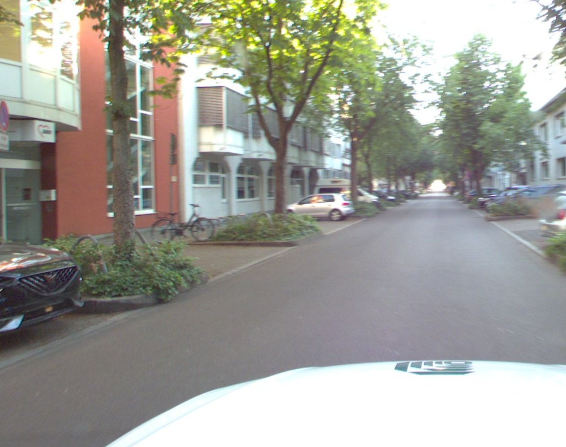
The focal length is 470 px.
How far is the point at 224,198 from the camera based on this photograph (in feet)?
85.5

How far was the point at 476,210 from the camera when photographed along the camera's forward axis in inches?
1159

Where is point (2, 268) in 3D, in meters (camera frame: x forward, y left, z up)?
(6.15, 2.74, -0.42)

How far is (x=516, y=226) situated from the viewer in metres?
16.4

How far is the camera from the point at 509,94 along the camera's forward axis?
102ft

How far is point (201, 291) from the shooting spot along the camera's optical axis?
876 cm

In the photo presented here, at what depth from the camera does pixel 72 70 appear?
49.2ft

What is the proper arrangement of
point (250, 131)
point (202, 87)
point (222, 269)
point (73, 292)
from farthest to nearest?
point (250, 131) → point (202, 87) → point (222, 269) → point (73, 292)

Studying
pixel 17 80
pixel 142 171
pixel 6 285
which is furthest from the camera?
pixel 142 171

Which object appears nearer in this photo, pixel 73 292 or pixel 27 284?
pixel 27 284

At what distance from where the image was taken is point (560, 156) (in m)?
30.3

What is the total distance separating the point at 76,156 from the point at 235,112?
853 cm

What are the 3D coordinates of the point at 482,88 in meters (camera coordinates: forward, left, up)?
(28.38, -12.96, 8.72)

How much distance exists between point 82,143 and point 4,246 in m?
10.6

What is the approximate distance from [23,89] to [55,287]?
8411mm

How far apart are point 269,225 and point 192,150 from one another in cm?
856

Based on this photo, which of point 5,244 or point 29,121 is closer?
point 5,244

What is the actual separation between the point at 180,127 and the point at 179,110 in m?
0.71

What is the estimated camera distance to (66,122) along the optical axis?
14630mm

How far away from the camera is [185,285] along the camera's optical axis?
28.4 ft

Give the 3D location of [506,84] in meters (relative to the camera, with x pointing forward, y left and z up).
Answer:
(30.92, -16.00, 9.90)

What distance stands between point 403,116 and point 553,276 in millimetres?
27337

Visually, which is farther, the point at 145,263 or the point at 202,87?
the point at 202,87
